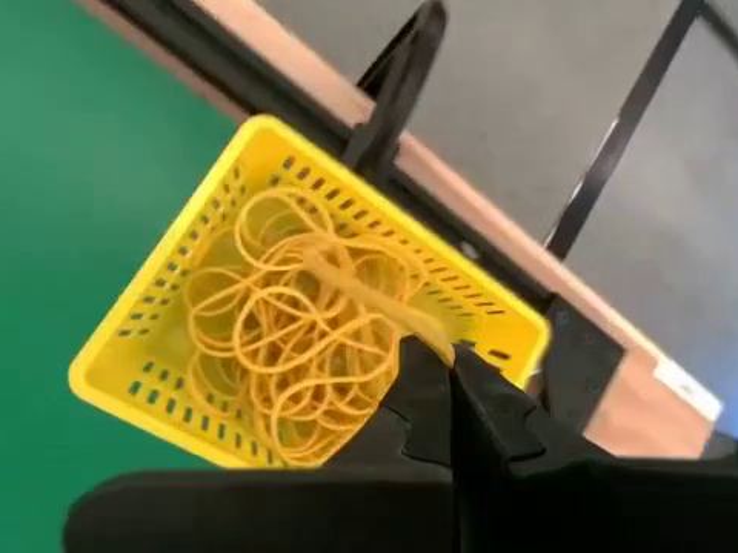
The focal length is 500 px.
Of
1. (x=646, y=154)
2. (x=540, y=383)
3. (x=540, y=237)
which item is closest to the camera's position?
(x=540, y=383)

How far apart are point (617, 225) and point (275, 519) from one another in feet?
4.61

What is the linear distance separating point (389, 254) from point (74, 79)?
0.489 ft

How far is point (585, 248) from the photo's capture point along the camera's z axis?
4.045 feet

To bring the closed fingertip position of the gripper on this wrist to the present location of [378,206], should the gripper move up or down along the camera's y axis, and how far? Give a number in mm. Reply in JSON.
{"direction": "up", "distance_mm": 45}

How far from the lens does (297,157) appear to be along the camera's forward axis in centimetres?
18.5

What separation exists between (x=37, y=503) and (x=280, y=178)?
0.16 metres

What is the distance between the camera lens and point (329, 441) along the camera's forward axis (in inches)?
8.05

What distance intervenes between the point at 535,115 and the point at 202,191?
1.19m

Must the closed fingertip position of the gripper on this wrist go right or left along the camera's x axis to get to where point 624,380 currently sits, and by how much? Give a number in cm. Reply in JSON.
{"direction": "right", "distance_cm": 14.0}

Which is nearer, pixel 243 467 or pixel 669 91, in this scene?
pixel 243 467

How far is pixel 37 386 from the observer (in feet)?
0.68

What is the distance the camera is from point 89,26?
0.699 feet

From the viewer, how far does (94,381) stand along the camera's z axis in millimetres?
164

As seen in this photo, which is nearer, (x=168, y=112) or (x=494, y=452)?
(x=494, y=452)

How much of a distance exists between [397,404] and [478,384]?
0.053ft

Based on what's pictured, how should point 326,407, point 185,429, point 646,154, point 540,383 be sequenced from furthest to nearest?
point 646,154 → point 540,383 → point 326,407 → point 185,429

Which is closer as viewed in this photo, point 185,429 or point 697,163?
point 185,429

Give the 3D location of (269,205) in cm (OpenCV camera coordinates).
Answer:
(-4.1, -3.0, 21.0)

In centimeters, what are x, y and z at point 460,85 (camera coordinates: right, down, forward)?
(21.1, -44.0, 114.0)

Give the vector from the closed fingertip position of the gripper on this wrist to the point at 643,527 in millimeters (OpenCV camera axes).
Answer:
(4, 0, -73)

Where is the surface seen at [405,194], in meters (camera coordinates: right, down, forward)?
(0.018, -0.040, 0.245)

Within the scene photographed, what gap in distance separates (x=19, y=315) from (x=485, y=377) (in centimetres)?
19.9

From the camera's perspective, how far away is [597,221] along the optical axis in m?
1.25

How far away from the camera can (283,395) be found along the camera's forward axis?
0.20 meters

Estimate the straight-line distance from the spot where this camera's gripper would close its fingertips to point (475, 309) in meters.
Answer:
0.12

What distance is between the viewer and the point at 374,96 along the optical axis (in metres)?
0.24
